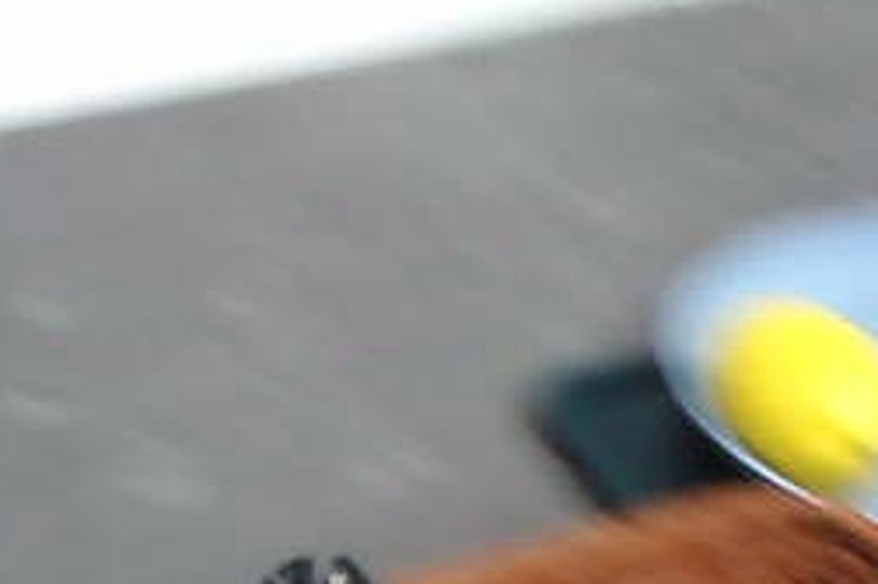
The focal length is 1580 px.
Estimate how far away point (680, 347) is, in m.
0.574
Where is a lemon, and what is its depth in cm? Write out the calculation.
Location: (816, 396)
Opposite edges: (756, 455), (872, 339)
Apparent size = sqrt((872 - 756)^2 + (455 - 339)^2) = 164 px
Real size: about 5.6 cm
Distance = focal length * real size / apparent size = 1580 * 5.6 / 164 = 54.0 cm
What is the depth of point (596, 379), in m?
0.605
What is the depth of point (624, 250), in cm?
70.0
